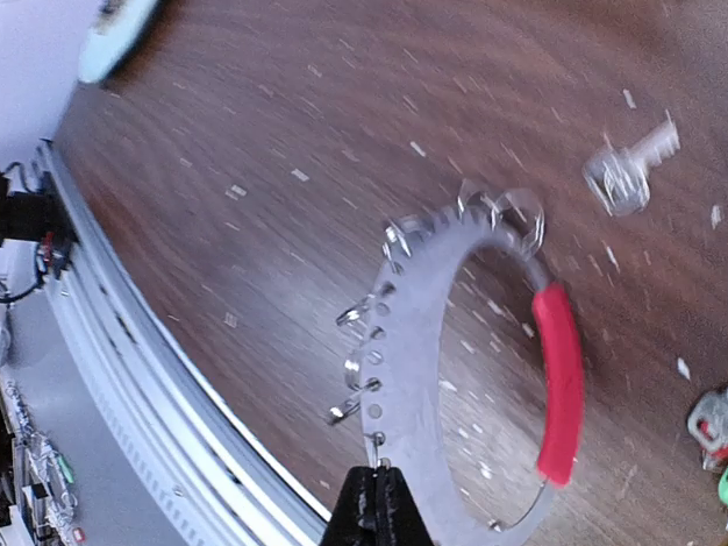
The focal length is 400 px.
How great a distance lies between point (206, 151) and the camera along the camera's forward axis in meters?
0.264

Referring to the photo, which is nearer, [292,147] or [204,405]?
[292,147]

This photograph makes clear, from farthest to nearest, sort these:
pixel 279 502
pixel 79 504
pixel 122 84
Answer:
pixel 79 504, pixel 122 84, pixel 279 502

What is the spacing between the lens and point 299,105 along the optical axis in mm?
225

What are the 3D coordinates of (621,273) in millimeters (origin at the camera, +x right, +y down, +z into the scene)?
(109, 0, 143)

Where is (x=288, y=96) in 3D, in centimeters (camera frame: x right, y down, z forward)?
(-4.8, -11.1, 22.9)

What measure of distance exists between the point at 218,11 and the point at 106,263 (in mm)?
259

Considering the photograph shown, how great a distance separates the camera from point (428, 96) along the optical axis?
7.36 inches

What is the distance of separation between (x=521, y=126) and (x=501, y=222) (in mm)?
47

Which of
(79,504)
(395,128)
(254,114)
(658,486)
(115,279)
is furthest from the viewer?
(79,504)

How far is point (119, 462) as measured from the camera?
0.315m

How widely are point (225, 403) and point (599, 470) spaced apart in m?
0.224

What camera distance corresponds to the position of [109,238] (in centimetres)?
33.1

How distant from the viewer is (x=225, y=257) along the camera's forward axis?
0.247 metres

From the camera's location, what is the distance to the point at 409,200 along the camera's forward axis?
19.0cm

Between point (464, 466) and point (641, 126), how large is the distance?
0.179 m

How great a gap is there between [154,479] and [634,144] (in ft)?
1.362

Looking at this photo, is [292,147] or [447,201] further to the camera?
[292,147]

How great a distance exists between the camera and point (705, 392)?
121 mm

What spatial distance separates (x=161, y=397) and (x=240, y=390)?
9.8 cm

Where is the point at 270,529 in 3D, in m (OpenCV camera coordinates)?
(-0.064, 0.174, 0.225)

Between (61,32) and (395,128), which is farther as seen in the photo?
(61,32)

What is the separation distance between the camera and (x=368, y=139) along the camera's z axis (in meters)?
0.202
